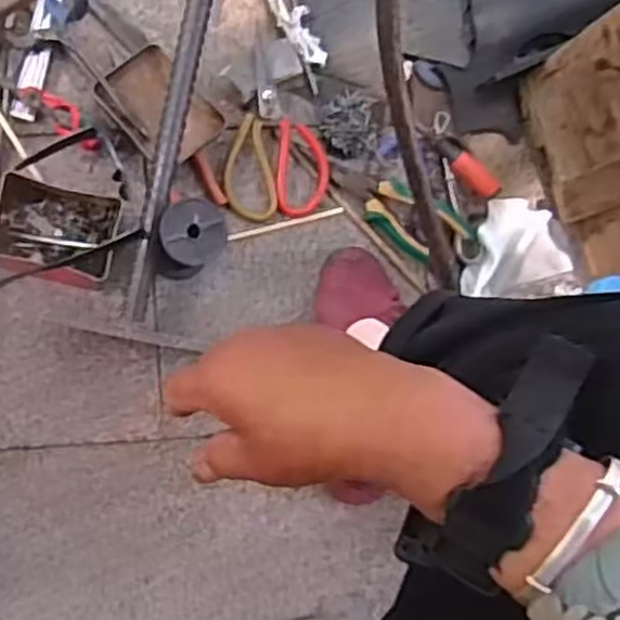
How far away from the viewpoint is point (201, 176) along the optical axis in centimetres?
74.1

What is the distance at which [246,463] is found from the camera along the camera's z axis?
0.347 m

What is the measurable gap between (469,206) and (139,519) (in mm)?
449

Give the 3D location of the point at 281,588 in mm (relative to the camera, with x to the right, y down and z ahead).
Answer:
(-31, 261, 733)

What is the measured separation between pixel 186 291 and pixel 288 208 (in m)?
0.128

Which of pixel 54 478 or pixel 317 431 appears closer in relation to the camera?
pixel 317 431

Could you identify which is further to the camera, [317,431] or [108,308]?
[108,308]

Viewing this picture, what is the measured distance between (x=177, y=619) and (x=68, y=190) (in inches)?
16.31

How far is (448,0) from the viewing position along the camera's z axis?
32.00 inches

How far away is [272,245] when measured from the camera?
0.767 meters

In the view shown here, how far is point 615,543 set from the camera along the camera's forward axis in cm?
30.0

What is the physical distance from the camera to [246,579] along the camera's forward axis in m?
0.724

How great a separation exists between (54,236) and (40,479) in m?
0.224

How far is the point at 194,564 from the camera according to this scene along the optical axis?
2.341 feet

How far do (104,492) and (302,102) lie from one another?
0.426 metres

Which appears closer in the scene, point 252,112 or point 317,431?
point 317,431

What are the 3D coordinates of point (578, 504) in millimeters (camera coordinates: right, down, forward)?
(90, 69, 301)

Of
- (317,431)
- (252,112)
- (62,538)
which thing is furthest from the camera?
(252,112)

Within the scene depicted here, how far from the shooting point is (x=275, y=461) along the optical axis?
1.080ft

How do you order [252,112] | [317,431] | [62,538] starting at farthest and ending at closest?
[252,112] → [62,538] → [317,431]

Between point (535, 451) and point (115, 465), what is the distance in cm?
47.7

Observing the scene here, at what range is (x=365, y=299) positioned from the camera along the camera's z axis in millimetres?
746

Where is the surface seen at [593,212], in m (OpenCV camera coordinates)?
(0.240, -0.085, 0.767)
